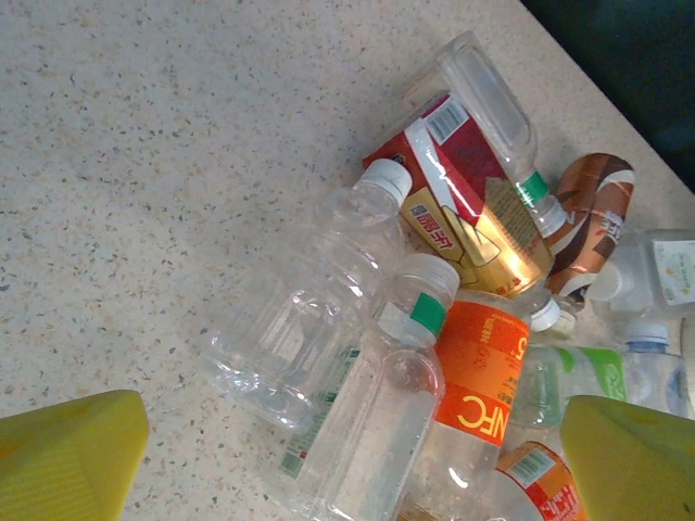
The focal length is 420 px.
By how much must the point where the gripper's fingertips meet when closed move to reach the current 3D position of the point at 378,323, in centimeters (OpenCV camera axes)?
(1.7, 0.2, 14.9)

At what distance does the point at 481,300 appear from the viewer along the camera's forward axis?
269 mm

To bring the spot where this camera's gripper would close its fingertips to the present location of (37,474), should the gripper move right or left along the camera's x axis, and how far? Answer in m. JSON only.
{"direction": "left", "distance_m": 0.048}

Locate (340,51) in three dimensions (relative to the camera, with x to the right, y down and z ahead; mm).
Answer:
(-5, -154, 311)

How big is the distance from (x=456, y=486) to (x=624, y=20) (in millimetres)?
482

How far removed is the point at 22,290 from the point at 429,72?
27.3 centimetres

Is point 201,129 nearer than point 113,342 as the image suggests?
No

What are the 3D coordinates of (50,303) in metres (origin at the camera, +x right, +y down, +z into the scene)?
(-0.141, 0.021, 0.198)

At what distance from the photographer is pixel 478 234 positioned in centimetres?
27.0

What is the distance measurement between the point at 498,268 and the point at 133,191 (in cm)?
22.5

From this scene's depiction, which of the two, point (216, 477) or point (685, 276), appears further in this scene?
point (685, 276)

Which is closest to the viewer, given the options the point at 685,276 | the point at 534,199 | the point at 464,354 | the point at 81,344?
the point at 81,344

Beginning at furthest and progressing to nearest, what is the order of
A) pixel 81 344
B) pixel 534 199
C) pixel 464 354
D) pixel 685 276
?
1. pixel 685 276
2. pixel 534 199
3. pixel 464 354
4. pixel 81 344

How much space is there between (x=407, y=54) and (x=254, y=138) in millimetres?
163

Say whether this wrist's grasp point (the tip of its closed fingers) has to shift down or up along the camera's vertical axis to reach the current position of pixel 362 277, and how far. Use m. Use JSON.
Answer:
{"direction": "up", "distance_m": 0.024}

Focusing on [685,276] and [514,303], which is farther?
[685,276]

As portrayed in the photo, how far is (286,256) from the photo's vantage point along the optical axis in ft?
0.856

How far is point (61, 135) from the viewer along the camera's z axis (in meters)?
0.213

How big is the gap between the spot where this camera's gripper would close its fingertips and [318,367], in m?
0.149

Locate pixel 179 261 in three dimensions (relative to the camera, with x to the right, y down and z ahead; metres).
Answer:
(-0.091, 0.001, 0.230)

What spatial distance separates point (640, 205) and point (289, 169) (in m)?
0.437

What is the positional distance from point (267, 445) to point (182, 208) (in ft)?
0.461

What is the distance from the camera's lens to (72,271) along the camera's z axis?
20.5cm

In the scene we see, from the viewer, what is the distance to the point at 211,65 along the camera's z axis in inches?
10.22

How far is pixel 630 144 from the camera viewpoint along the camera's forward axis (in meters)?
0.504

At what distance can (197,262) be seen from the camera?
0.769 ft

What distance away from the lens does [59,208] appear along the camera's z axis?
0.678ft
